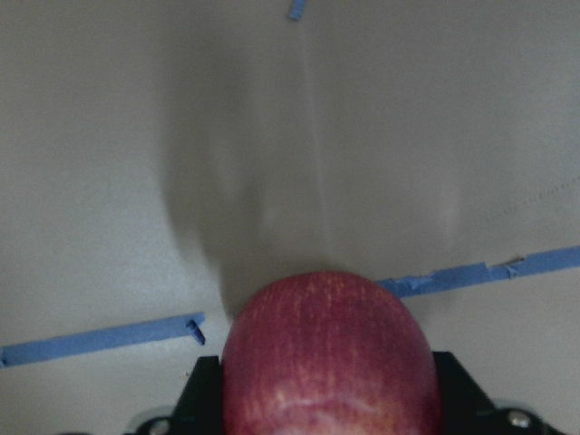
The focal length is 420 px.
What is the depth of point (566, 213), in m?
0.16
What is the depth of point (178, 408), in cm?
11.5
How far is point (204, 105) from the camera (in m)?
0.13
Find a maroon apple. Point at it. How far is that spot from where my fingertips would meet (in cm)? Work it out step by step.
Where the fingertips would meet: pixel (322, 369), depth ≈ 16.0 cm
Maroon apple: pixel (327, 355), depth ≈ 11.3 cm
Forward = object depth - fingertip depth = 11.3 - 16.0 = -4.7 cm
Right of the fingertips ≈ -0.2 cm
Down from the fingertips ≈ -2.1 cm
Straight-line distance = √(forward² + right² + down²) = √((-4.7)² + (-0.2)² + (-2.1)²) = 5.2 cm
